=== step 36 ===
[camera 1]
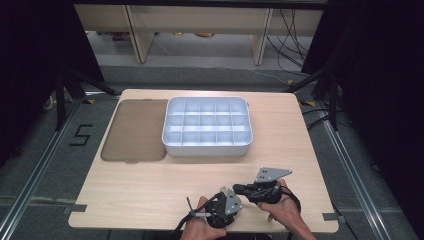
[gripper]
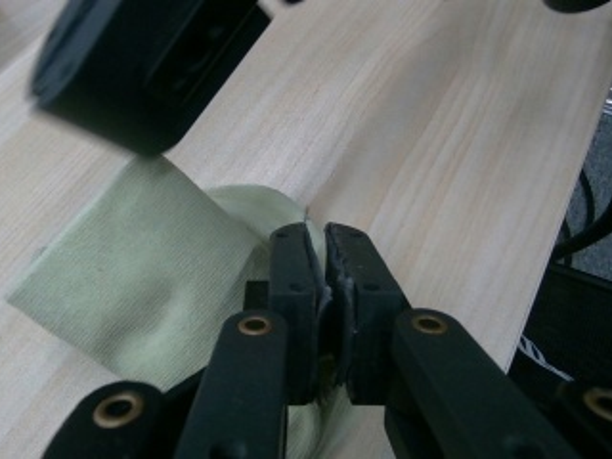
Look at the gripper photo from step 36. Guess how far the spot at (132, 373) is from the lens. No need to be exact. 91 mm.
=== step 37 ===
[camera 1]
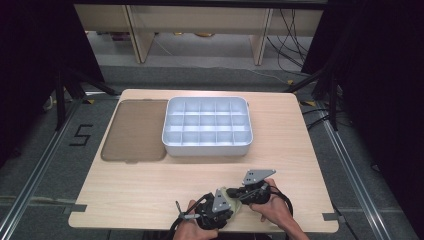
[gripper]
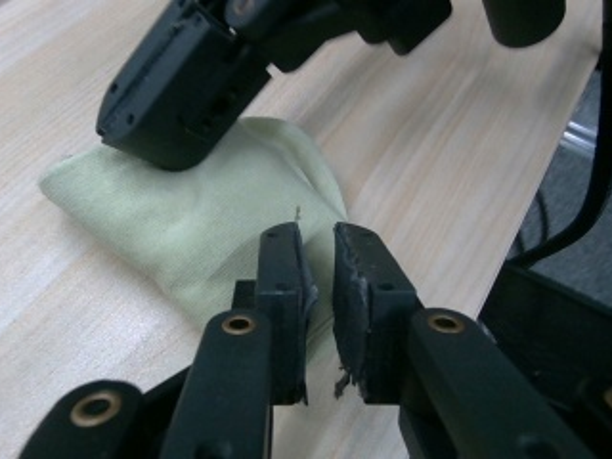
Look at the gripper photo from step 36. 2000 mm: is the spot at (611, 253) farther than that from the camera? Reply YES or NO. NO.
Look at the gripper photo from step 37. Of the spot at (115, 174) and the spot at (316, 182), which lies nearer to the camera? The spot at (115, 174).
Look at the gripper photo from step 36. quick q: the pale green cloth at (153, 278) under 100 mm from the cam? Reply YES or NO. YES.
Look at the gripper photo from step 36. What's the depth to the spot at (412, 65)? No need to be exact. 170 mm.
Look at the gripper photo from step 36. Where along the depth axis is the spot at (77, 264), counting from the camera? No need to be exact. 82 mm.
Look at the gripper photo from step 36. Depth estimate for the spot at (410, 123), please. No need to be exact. 157 mm.
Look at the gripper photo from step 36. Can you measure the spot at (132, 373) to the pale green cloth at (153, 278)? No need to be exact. 24 mm.
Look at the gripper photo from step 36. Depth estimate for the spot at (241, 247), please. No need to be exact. 95 mm.
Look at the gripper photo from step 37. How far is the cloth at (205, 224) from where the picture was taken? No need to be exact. 97 mm.
